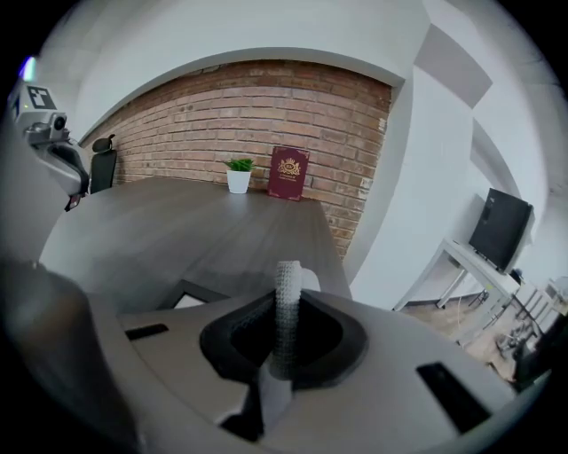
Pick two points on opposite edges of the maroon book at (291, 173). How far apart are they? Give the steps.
Physical size ~ 15.0 cm
Endpoints: (270, 169), (304, 176)
Size in pixels = sqrt((304 - 270)**2 + (176 - 169)**2) = 35 px
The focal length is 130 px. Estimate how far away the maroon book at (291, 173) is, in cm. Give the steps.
Distance = focal length * physical size / size in pixels = 130 * 15.0 / 35 = 55.7 cm
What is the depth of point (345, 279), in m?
0.202
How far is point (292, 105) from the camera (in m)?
0.506
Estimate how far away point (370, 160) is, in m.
0.553
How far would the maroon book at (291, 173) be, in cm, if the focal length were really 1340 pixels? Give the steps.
Distance = focal length * physical size / size in pixels = 1340 * 15.0 / 35 = 574.3 cm
